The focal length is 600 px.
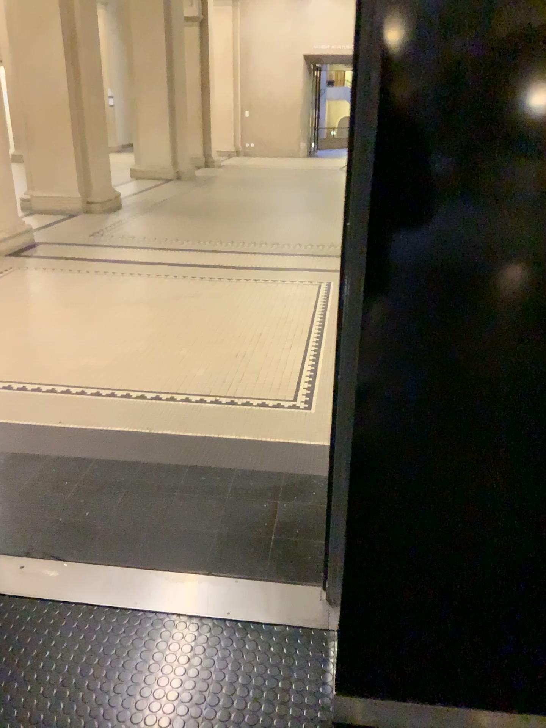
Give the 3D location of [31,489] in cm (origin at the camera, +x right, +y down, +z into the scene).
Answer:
(-93, 52, 234)

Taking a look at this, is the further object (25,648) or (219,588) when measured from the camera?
(219,588)

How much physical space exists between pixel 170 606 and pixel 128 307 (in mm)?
3007

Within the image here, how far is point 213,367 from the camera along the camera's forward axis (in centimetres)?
348

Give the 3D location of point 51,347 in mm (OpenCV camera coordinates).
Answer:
(-1366, -56, 3746)

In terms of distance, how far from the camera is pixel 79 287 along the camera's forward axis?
496cm

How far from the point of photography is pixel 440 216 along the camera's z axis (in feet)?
3.31

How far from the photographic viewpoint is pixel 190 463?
2.54 m

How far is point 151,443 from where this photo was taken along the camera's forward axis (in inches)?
105

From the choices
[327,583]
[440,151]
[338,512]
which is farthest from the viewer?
[327,583]

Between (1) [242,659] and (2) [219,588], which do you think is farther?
(2) [219,588]

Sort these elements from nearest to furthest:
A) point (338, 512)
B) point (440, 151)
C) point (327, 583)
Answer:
point (440, 151) → point (338, 512) → point (327, 583)

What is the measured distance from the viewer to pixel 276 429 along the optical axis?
281 cm

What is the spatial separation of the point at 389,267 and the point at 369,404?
26 centimetres

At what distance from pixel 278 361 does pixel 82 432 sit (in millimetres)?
1251

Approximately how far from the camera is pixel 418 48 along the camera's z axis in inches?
36.2

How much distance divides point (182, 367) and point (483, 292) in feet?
8.49

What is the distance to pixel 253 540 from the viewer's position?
2.08m

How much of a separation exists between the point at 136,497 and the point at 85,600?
1.70 ft

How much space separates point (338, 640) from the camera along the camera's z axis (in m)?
1.49

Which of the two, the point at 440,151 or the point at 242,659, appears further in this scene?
the point at 242,659

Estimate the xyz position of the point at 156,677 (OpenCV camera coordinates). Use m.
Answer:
(-0.30, 0.85, 1.60)

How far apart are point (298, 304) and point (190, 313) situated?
817mm
